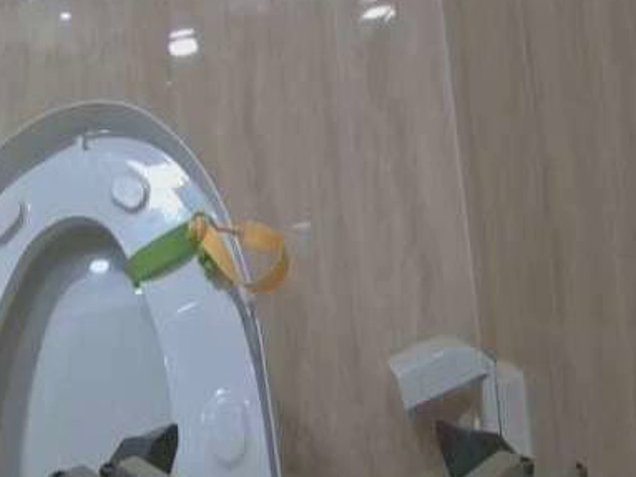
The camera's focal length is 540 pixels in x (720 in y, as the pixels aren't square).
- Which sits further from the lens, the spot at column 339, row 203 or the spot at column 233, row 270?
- the spot at column 339, row 203
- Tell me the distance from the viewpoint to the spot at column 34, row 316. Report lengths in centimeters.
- 51.4 cm
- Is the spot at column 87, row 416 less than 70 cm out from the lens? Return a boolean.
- true
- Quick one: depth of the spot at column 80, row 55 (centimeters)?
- 84.1 cm
